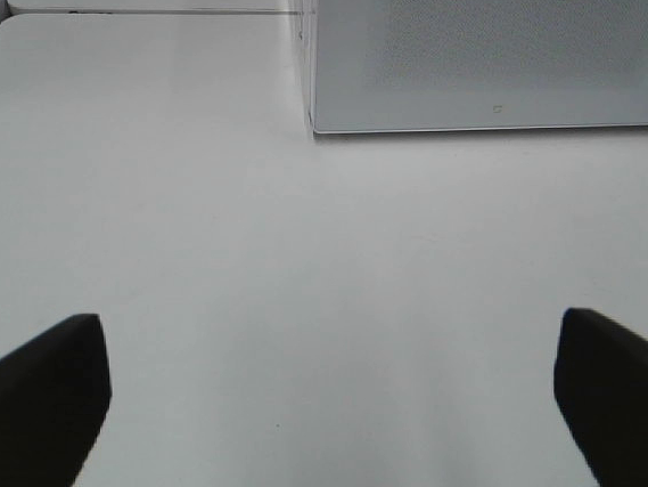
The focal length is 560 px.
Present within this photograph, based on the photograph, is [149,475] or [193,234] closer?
[149,475]

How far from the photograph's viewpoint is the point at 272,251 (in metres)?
0.461

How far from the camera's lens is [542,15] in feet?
1.453

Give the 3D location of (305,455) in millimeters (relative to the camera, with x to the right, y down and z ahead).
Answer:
(-11, 133, 365)

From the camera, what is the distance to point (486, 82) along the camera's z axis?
1.615 feet

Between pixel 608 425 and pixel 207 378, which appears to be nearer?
pixel 608 425

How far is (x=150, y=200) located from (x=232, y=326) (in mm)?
149

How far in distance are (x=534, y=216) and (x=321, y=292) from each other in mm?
201

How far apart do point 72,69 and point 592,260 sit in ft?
1.801

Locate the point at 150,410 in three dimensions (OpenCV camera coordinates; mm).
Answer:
(-113, 108, 382)

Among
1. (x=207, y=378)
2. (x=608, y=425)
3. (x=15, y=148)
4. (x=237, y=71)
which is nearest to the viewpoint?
(x=608, y=425)

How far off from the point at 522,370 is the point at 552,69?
264mm

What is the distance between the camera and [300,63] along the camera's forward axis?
2.030 ft

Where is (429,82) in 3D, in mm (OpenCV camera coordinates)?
(93, -142, 487)

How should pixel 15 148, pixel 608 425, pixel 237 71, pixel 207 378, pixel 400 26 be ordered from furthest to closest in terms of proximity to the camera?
1. pixel 237 71
2. pixel 15 148
3. pixel 400 26
4. pixel 207 378
5. pixel 608 425

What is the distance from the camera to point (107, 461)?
0.362 meters

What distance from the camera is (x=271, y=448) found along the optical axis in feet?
1.205

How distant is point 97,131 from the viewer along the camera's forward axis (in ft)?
1.787

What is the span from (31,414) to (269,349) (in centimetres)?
31.7

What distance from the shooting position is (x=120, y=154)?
1.728 ft

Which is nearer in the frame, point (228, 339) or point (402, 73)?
point (228, 339)

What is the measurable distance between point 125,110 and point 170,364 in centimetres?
28.8

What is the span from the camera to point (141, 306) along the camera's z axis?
429mm
